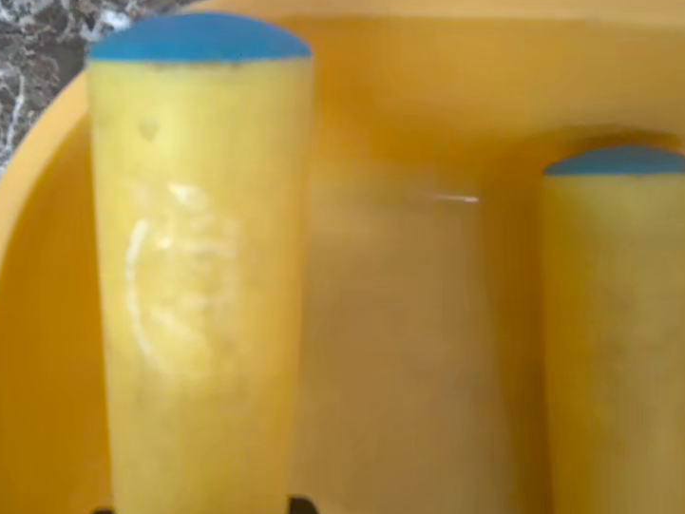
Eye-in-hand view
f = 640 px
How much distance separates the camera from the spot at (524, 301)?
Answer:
6 inches.
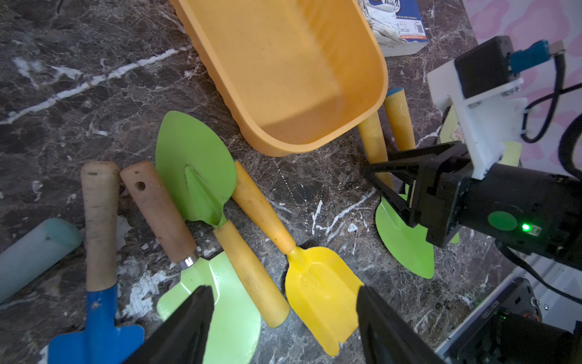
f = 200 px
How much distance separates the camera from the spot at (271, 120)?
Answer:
9 inches.
